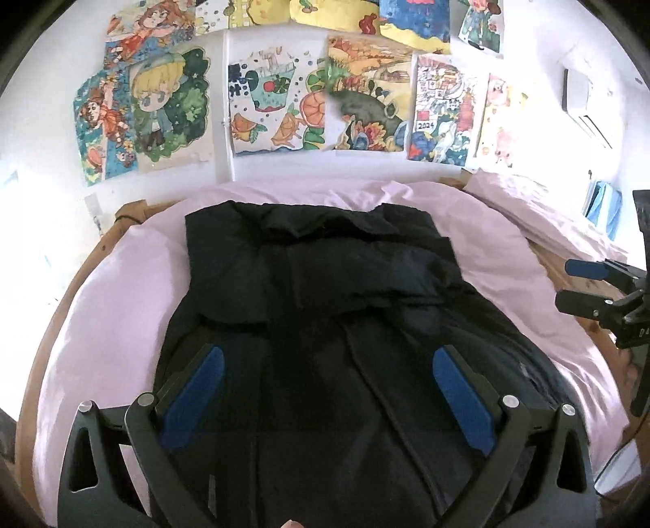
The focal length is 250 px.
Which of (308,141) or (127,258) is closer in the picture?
(127,258)

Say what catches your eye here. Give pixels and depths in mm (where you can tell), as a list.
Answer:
- sheet (106, 308)
- drawings (284, 101): 543 mm
- black coat (317, 284): 346 mm

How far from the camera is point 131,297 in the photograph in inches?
11.20

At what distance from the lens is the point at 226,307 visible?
314mm

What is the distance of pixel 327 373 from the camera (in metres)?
0.266

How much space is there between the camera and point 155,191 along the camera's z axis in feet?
1.963

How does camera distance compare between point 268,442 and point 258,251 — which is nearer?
point 268,442

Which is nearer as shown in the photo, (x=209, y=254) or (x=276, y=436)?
(x=276, y=436)

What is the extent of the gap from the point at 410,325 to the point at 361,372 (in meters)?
0.108

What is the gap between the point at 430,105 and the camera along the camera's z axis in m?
0.608

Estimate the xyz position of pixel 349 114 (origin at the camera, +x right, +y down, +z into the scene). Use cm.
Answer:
(6.7, -45.2, 60.2)

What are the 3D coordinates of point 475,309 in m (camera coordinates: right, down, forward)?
(0.254, 0.061, 0.368)

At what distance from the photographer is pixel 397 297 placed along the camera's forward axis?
1.200 ft

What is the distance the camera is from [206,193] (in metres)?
0.521

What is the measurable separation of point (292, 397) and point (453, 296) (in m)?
0.316

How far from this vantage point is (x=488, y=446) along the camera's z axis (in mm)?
52

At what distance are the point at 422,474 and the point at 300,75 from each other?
794 millimetres

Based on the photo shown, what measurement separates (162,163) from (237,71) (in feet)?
1.086
